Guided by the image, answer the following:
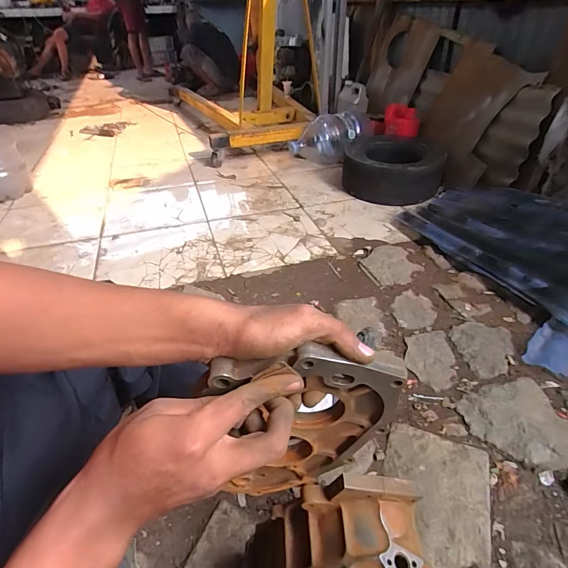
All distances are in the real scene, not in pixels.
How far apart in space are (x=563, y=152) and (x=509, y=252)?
40.2cm

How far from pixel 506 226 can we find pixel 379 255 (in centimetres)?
43.8

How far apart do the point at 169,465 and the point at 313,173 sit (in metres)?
1.828

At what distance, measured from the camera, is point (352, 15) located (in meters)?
2.277

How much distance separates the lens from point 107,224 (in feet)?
4.881

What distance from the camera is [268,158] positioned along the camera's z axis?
6.989 ft

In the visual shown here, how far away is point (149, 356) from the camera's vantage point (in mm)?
290

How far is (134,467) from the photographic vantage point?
0.760ft

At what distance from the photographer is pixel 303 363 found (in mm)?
279

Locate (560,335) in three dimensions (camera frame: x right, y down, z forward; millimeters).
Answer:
(663, 123, 868)

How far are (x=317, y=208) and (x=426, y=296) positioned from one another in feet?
2.258

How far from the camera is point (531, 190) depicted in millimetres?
1295

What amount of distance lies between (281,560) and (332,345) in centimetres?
32.1

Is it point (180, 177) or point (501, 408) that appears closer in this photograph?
point (501, 408)

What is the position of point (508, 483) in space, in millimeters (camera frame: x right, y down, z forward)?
(397, 353, 640)

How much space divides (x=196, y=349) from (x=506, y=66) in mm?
1524

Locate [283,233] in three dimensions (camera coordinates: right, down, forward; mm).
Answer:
(-3, -192, 1384)

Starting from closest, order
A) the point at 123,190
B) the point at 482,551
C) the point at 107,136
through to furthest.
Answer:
the point at 482,551, the point at 123,190, the point at 107,136

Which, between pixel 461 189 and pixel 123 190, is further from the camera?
pixel 123 190

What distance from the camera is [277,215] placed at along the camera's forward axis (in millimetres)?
1503

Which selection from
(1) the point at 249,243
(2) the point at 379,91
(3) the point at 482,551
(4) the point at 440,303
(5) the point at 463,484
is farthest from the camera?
(2) the point at 379,91

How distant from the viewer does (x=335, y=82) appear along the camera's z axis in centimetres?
241.7

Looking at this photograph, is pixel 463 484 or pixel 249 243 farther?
pixel 249 243
